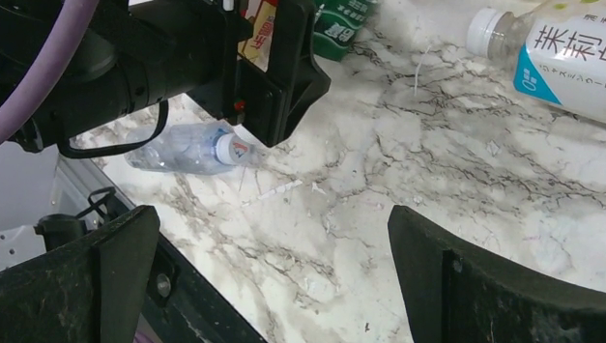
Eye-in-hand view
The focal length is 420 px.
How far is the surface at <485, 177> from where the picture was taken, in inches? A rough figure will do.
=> 12 inches.
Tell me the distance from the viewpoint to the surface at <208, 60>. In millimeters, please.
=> It's 244 millimeters away.
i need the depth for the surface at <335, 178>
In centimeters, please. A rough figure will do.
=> About 38 centimeters.
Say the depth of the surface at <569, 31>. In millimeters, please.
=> 218 millimeters from the camera.
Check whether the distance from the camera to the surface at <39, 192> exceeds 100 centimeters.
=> Nope.
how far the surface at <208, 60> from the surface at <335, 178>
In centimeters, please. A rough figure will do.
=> Roughly 18 centimeters.
